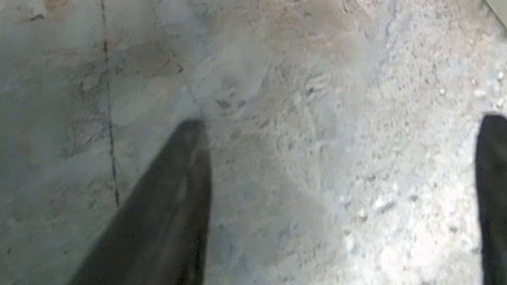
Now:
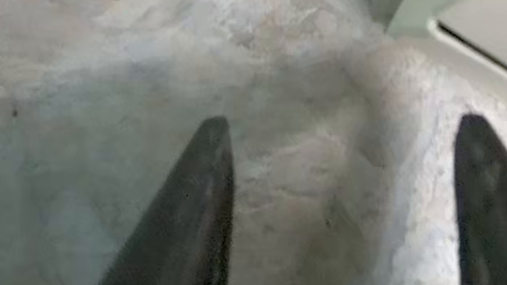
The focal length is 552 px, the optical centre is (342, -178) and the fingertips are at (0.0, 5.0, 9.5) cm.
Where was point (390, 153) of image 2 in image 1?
out of view
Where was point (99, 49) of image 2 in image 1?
out of view
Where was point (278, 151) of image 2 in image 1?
out of view
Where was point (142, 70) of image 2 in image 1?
out of view
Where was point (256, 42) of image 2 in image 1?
out of view
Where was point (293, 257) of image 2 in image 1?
[325, 30]
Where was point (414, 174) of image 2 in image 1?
out of view
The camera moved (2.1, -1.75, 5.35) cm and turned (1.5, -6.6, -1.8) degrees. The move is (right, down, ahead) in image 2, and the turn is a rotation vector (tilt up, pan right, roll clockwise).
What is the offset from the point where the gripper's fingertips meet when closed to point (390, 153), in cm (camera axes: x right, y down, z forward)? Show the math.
In image 1: out of view, so can't triangulate
Depth by eye: about 11.4 cm
Right of the camera: about 1.0 cm
Down from the camera: about 6.4 cm
From the fingertips = (right, down, depth) - fingertips = (1.0, 6.4, 11.4) - (0.0, 5.0, 9.5) = (1.0, 1.4, 1.9) cm
Is that point where the fingertips would close? no
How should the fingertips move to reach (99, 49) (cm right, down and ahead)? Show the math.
In image 1: out of view, so can't triangulate
Depth by eye: about 11.4 cm
Right of the camera: about -5.0 cm
Down from the camera: about 4.4 cm
From the fingertips = (right, down, depth) - fingertips = (-5.0, 4.4, 11.4) - (0.0, 5.0, 9.5) = (-5.0, -0.6, 1.9) cm
Is that point where the fingertips would close? no
